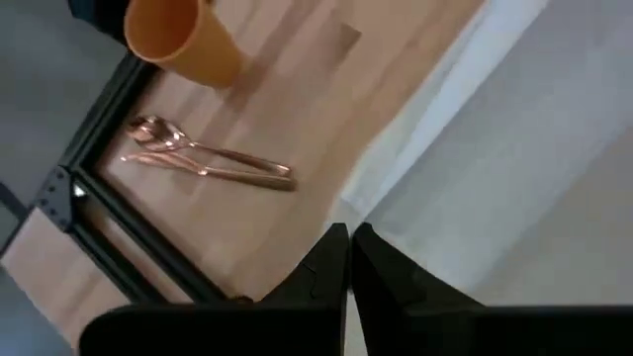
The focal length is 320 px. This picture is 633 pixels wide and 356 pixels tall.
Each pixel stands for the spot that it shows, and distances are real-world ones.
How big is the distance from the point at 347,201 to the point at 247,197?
11.4 cm

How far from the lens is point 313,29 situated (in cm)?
35.9

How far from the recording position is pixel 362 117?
0.339m

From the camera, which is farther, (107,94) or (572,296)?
(107,94)

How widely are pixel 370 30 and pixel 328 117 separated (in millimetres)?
103

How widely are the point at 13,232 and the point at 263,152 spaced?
1877 mm

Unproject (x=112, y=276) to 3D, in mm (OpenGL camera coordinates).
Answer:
(-245, -113, -375)

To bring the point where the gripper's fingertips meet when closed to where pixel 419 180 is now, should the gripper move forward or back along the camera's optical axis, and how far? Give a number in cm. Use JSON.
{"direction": "forward", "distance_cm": 21.0}

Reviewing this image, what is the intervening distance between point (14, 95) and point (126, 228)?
184.1 cm

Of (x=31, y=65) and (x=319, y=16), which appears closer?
(x=319, y=16)

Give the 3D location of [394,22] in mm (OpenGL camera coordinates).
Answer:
(79, 168, -337)

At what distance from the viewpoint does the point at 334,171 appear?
342 millimetres

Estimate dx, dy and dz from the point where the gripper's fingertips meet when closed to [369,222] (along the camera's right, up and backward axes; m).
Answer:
(0.041, -0.023, -0.220)

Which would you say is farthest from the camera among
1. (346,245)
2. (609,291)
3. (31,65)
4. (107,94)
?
(31,65)

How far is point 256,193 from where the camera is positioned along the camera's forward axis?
361 mm

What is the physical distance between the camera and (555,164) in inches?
11.47

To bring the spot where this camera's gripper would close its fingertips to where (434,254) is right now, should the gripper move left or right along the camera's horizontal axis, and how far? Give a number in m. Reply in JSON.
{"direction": "right", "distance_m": 0.102}

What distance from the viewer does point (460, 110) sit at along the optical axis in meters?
0.315

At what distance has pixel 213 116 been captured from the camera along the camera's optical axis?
0.381 m

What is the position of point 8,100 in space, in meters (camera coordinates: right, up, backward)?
(-1.567, 0.405, -1.599)

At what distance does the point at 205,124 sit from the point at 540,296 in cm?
39.1

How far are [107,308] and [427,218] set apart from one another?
1.316 feet

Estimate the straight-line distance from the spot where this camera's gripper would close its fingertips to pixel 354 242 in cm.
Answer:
1.7

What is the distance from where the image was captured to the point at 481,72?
31.3cm

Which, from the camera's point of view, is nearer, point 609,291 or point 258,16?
point 609,291

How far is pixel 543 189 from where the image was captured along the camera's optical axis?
0.292 m

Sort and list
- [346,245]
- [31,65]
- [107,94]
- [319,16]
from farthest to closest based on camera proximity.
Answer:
[31,65], [107,94], [319,16], [346,245]
